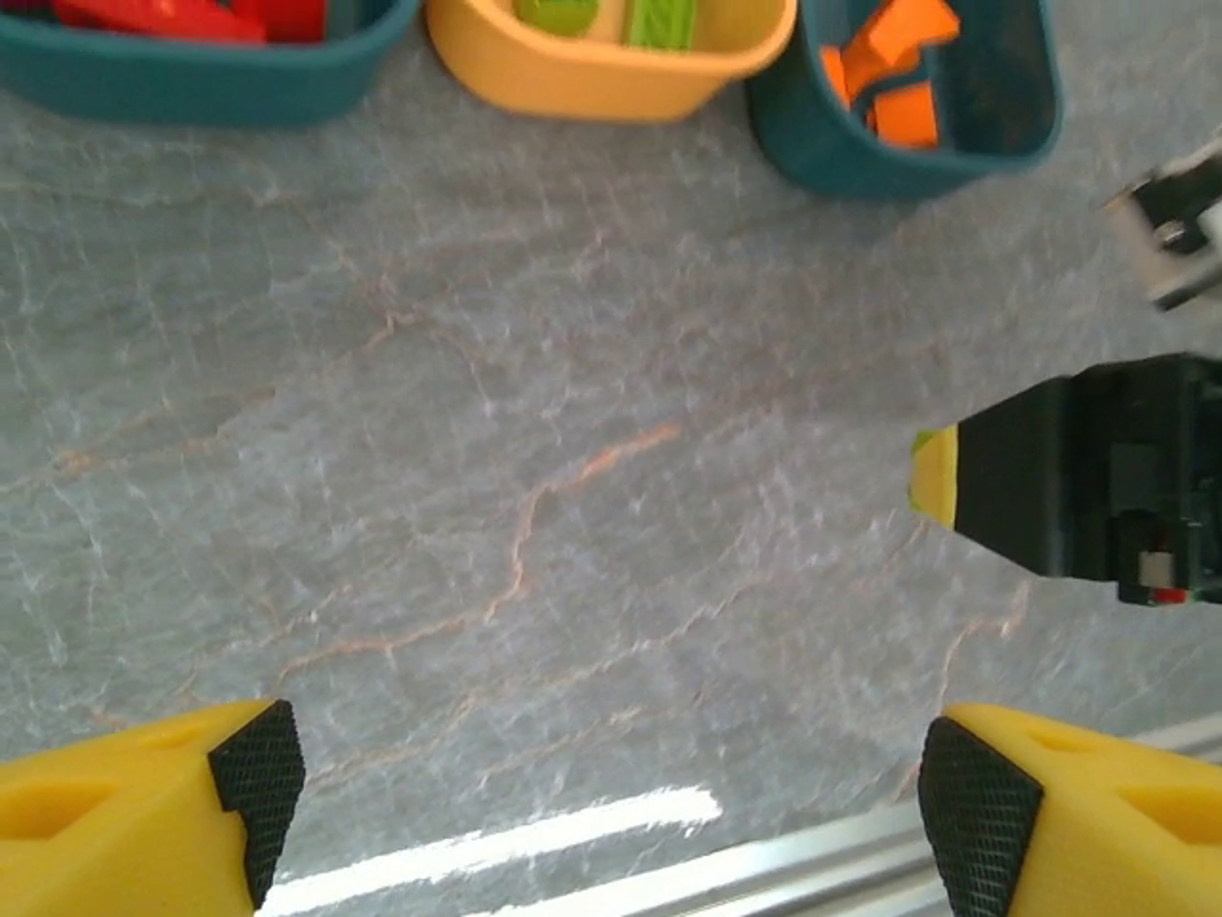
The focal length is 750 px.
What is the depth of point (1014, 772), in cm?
7.4
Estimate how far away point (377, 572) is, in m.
0.29
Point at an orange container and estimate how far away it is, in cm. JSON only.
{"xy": [520, 67], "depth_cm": 29.4}
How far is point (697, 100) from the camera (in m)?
0.35
